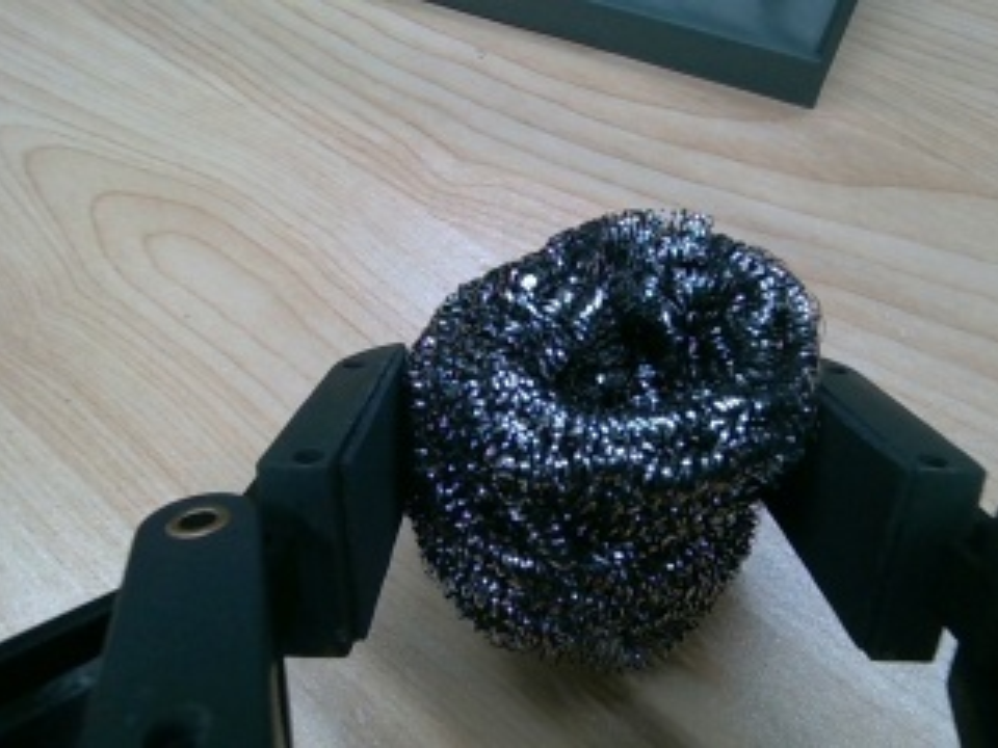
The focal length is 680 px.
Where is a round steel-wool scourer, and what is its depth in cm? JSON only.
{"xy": [612, 363], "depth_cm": 8.6}
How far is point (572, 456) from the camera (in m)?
0.071
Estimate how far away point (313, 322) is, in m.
0.147
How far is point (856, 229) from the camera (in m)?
0.155
